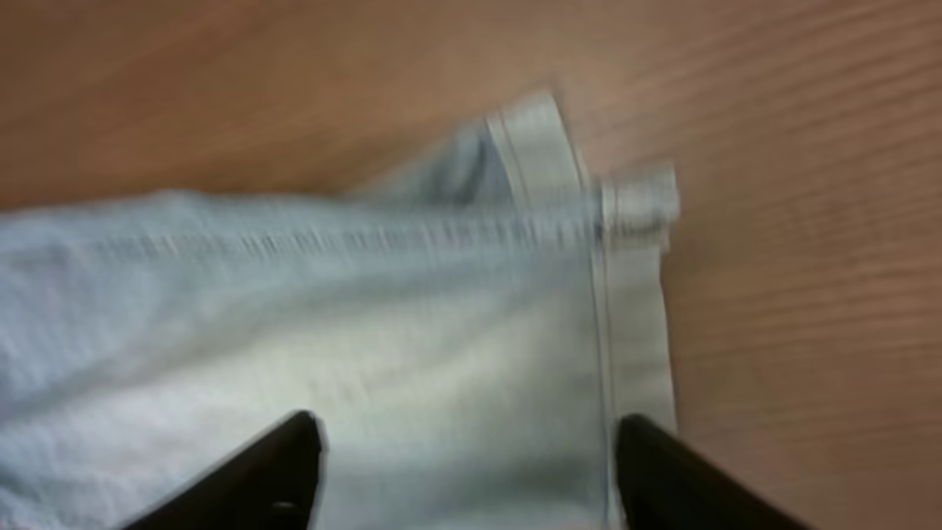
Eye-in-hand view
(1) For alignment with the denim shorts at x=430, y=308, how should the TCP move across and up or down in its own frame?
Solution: Left by 0.8 inches / down by 2.5 inches.
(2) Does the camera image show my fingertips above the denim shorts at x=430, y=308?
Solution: No.
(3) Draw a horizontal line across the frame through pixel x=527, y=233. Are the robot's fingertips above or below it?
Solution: Below.
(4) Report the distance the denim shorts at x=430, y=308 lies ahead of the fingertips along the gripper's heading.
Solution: 6.4 inches.
